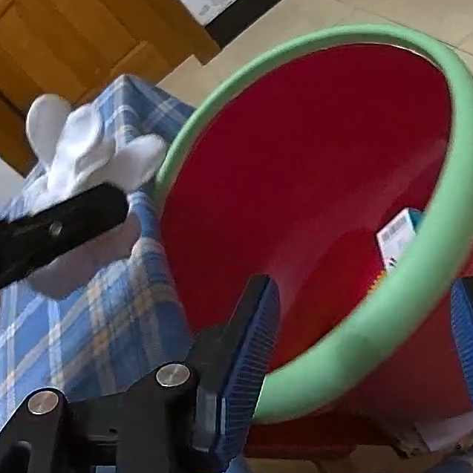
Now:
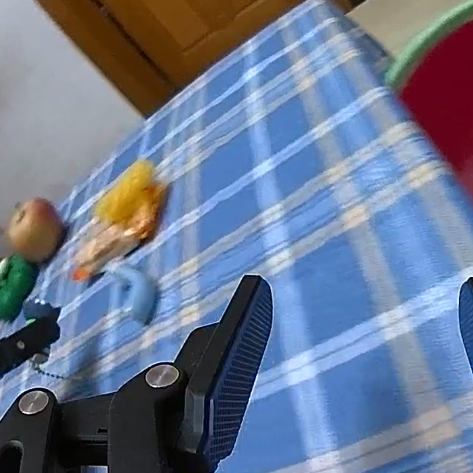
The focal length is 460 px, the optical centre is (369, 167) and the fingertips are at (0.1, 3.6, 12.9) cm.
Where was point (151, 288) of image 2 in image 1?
out of view
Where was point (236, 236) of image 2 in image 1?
[34, 353]
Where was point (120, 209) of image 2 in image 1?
out of view
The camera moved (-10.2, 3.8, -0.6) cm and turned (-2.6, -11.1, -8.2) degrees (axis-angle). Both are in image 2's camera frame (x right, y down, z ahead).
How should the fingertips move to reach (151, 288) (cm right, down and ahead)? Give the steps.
In image 1: out of view, so can't triangulate
Depth ≈ 26.6 cm
Right of the camera ≈ -14.1 cm
Down from the camera ≈ 7.8 cm
Offset = (right, down, depth) − fingertips = (-14.1, 7.8, 26.6) − (0.1, 3.6, 12.9) = (-14.2, 4.2, 13.7) cm
Between the fingers? no
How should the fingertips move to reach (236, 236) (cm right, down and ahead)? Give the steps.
In image 1: (34, 353)
Lens distortion: too large to triangulate
Depth ≈ 26.8 cm
Right of the camera ≈ -8.0 cm
Down from the camera ≈ 4.1 cm
Offset = (right, down, depth) − fingertips = (-8.0, 4.1, 26.8) − (0.1, 3.6, 12.9) = (-8.1, 0.5, 13.9) cm
Between the fingers? no
